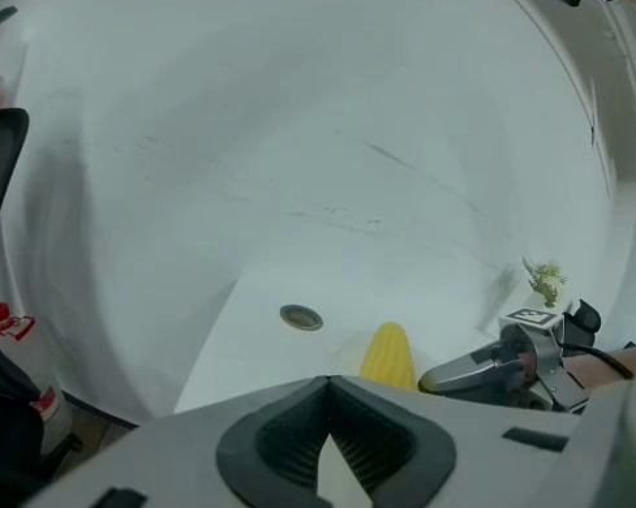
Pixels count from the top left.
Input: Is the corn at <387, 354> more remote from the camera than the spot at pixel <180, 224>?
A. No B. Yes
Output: A. No
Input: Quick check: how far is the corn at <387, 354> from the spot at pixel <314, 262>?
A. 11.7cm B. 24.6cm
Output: B. 24.6cm
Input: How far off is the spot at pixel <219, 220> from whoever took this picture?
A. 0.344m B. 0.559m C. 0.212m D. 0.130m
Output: A. 0.344m
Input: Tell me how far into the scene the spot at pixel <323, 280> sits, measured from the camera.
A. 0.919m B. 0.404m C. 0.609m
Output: B. 0.404m
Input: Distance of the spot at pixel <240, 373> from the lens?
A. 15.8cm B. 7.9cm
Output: A. 15.8cm
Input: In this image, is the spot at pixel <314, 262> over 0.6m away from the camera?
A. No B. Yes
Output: A. No
